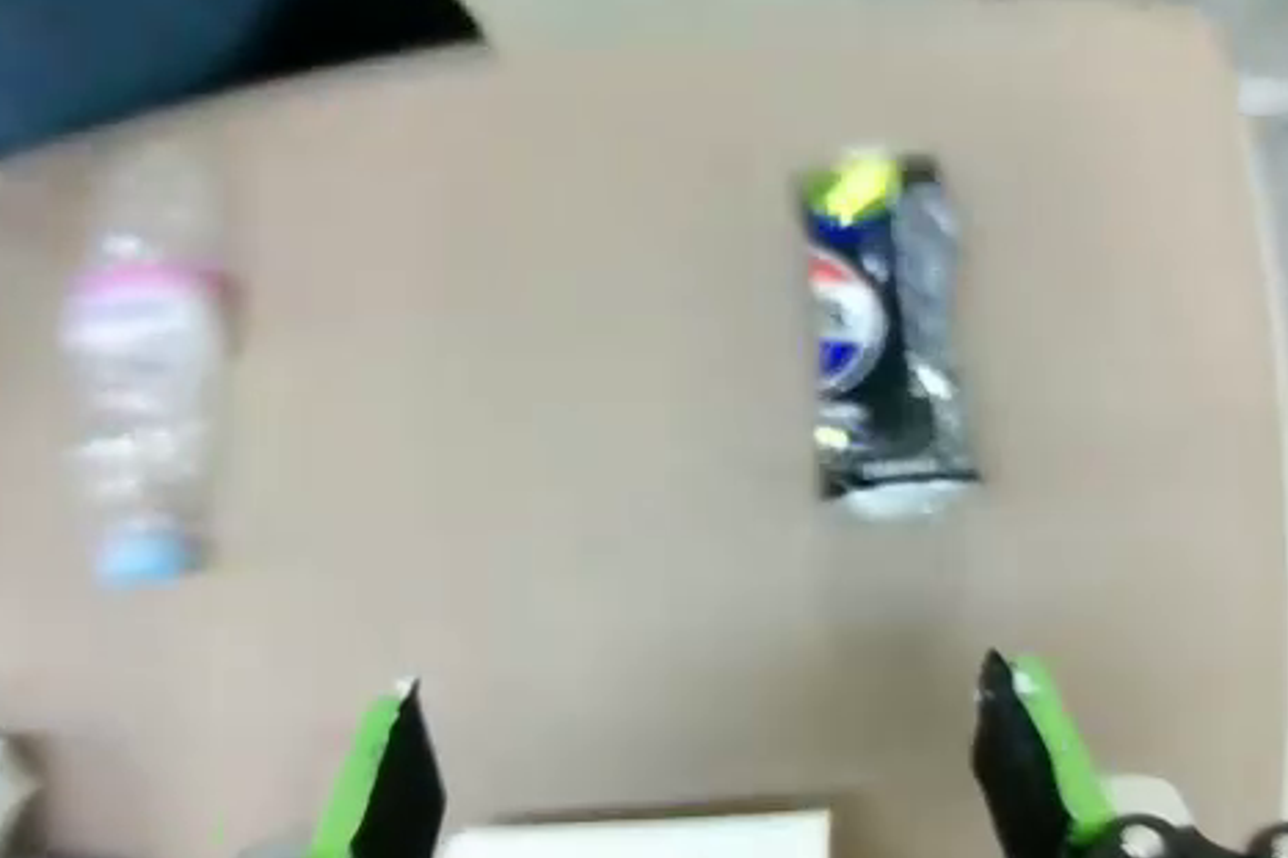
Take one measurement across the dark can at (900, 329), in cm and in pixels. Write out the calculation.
Real size ~ 4.3 cm
Edge pixels: (815, 337), (955, 325)
Size in pixels = sqrt((955 - 815)**2 + (337 - 325)**2) = 141 px
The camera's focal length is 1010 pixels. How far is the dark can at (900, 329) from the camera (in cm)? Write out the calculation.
Depth = focal length * real size / size in pixels = 1010 * 4.3 / 141 = 30.8 cm
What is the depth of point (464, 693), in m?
0.351
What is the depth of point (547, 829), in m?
0.342
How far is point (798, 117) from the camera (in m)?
0.350
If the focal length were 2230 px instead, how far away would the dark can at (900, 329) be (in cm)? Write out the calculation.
Depth = focal length * real size / size in pixels = 2230 * 4.3 / 141 = 68.0 cm
